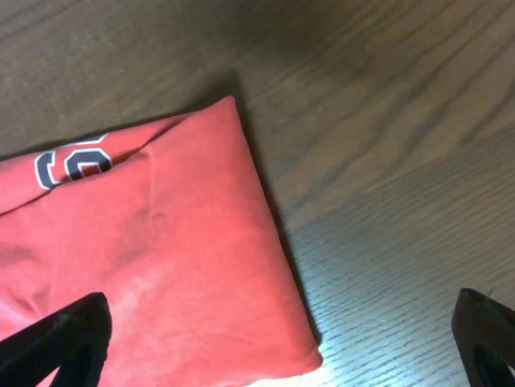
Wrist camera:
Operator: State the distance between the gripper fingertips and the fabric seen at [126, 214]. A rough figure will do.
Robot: The fingertips are 15 centimeters from the fabric seen at [126, 214].
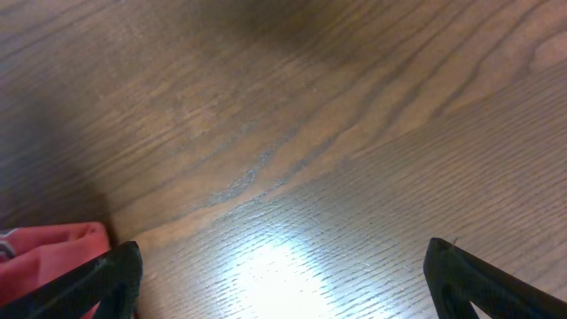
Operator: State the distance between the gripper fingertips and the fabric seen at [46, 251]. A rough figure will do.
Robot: The fingertips are 23 centimeters from the fabric seen at [46, 251].
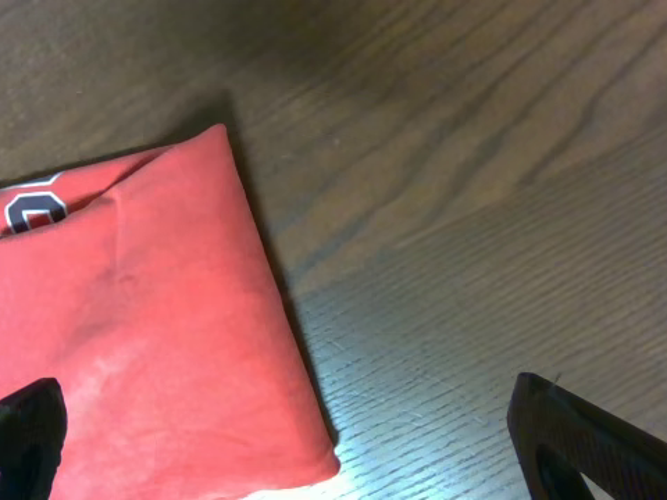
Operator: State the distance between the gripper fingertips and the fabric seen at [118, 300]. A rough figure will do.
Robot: The fingertips are 13 centimeters from the fabric seen at [118, 300].
